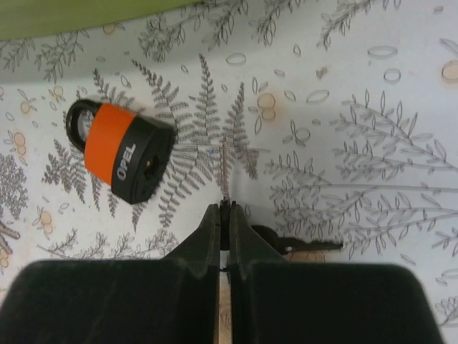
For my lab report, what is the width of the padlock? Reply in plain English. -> roughly 0.041 m
